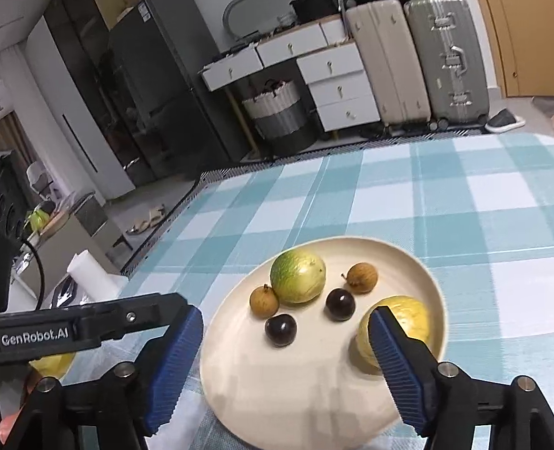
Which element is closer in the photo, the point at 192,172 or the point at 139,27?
the point at 139,27

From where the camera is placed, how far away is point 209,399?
0.633ft

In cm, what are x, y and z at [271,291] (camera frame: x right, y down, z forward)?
(-0.5, 6.1, 26.4)

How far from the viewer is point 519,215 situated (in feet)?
0.76

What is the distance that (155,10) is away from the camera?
1530 millimetres

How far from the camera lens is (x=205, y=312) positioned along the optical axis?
0.32m

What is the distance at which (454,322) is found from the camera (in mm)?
188

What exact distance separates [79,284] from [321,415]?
0.65 meters

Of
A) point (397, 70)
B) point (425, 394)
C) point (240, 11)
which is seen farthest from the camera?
point (240, 11)

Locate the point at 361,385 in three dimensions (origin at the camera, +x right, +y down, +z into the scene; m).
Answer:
(0.060, 0.114, 0.180)

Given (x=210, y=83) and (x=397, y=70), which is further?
(x=210, y=83)

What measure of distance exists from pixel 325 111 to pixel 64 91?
298.6 cm

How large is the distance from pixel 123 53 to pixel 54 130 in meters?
1.76

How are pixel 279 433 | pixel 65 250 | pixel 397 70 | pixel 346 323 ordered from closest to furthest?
pixel 279 433
pixel 346 323
pixel 65 250
pixel 397 70

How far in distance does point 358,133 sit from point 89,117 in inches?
112.05

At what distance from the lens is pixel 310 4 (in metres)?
1.32

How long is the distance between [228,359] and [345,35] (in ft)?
5.63

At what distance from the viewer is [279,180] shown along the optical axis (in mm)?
510

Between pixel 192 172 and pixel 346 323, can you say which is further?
pixel 192 172

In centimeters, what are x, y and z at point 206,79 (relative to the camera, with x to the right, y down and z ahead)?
(-49.9, -103.0, 184.5)

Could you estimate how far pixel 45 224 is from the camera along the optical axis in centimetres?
111.5

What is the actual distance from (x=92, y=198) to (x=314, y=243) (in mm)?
1806

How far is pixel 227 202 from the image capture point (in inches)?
20.93
